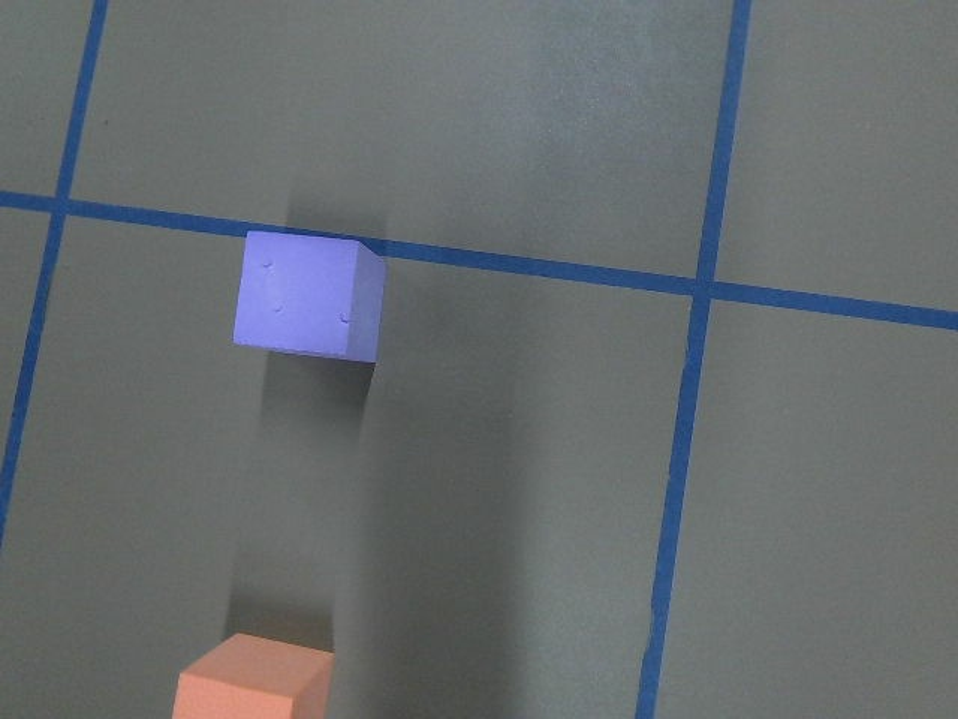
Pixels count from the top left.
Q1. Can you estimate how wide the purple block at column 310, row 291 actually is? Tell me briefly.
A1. 78 millimeters or so.

